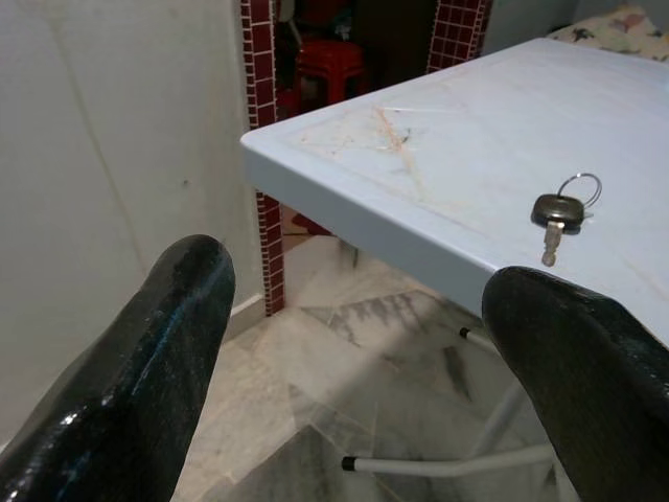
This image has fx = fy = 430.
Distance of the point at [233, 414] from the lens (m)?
0.939 meters.

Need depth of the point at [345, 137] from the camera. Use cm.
41.6 centimeters.

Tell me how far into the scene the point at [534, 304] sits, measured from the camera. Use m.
0.086 meters.

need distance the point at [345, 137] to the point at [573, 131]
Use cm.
25.1 centimeters.

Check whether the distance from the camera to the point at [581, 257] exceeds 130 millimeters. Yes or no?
Yes.

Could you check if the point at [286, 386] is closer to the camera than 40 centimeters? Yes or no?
No.

